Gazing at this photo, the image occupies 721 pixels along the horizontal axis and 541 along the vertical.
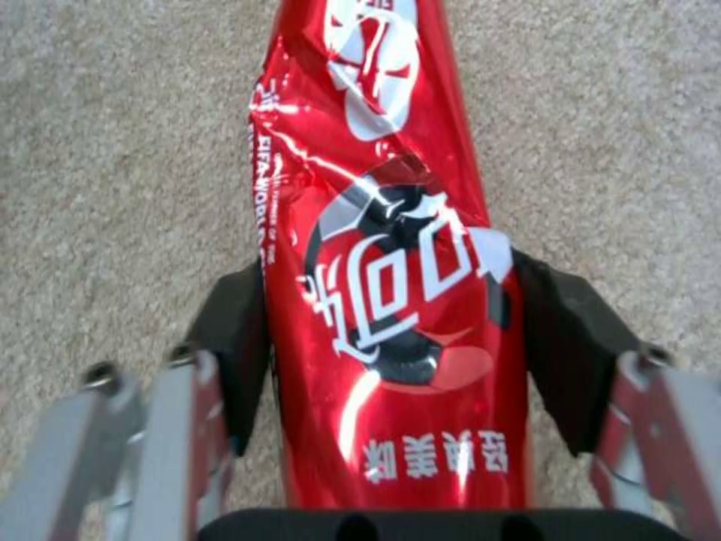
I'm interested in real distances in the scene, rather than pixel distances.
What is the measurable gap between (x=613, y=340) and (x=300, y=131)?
87mm

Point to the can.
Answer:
(390, 285)

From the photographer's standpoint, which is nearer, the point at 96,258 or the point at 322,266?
the point at 322,266

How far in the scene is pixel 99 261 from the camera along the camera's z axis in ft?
0.44

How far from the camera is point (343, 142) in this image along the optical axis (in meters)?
0.10

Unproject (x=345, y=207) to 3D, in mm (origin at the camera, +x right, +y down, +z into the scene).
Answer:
(-4, -12, 97)

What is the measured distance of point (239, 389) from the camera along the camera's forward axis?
8.2 cm

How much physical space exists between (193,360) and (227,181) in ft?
0.26

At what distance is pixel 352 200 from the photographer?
0.320ft

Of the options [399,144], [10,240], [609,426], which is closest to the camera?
[609,426]

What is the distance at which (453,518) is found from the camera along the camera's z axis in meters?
0.05

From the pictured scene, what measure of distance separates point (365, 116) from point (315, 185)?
0.02 m

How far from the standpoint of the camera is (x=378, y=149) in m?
0.10

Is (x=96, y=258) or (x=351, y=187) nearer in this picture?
(x=351, y=187)

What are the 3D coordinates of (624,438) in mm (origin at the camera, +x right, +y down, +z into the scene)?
(55, 27, 76)

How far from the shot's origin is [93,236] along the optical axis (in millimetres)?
137

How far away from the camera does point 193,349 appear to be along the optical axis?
0.08 m
